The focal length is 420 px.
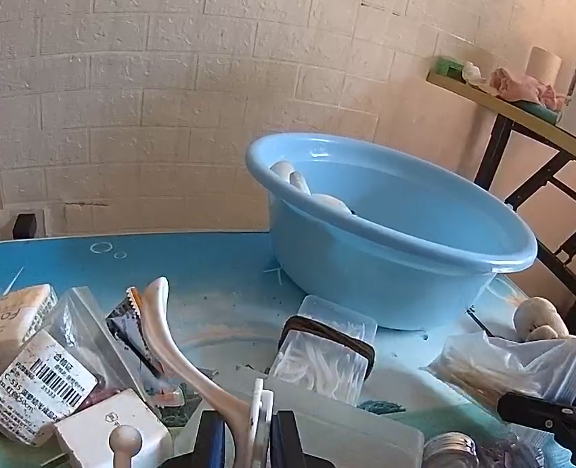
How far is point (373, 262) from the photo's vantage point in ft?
0.851

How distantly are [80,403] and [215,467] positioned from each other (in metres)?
0.127

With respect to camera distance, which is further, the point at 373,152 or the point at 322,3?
the point at 322,3

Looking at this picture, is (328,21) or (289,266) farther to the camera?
(328,21)

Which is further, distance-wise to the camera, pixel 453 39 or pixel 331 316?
pixel 453 39

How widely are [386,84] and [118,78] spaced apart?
21.04 inches

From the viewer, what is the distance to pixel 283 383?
197 mm

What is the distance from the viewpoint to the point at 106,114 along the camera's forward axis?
712mm

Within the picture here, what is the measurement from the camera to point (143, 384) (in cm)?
19.0

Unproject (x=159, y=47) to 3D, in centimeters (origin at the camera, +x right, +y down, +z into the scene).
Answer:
(-22.0, -35.1, 68.2)

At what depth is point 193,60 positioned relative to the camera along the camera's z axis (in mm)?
712

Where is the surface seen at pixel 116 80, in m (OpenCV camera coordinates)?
(-0.302, -0.296, 0.686)

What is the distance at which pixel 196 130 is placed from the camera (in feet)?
2.564

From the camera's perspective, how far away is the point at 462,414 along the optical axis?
0.241m

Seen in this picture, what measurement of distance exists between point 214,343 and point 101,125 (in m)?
0.619

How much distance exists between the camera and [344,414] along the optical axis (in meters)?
0.186

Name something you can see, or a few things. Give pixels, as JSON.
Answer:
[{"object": "white charger", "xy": [105, 445]}, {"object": "white plastic hook", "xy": [250, 439]}]

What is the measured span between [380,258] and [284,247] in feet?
0.289
